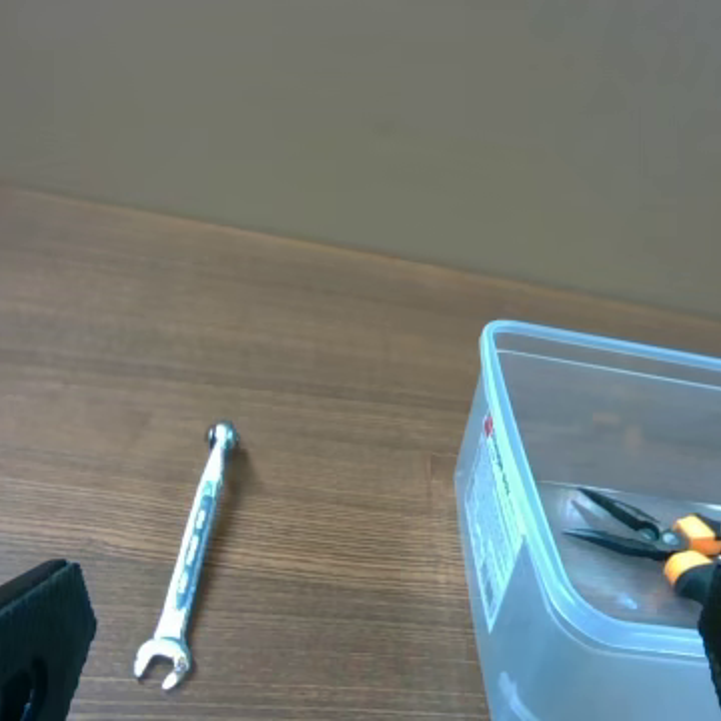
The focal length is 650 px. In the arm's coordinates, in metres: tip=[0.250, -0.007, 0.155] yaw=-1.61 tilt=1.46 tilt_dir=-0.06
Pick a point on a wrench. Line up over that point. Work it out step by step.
Wrench: pixel (167, 647)
Spot straight below the gripper: below the picture
Error right in the picture ≈ -0.054 m
Error up in the picture ≈ 0.087 m
Picture right, in the arm's axes = (cos(yaw), sin(yaw)) = (cos(-1.61), sin(-1.61)) = (-0.039, -0.999)
Picture up, in the arm's axes = (-sin(yaw), cos(yaw)) = (0.999, -0.039)
Move = error right × picture right + error up × picture up = -0.054 × (-0.039, -0.999) + 0.087 × (0.999, -0.039) = (0.089, 0.051) m
Goal = tip + move = (0.250, -0.007) + (0.089, 0.051) = (0.339, 0.044) m
Length of the move = √(0.089² + 0.051²) = 0.103 m
Lined up before the move (within 0.02 m)? 0.103 ≥ 0.02, so no
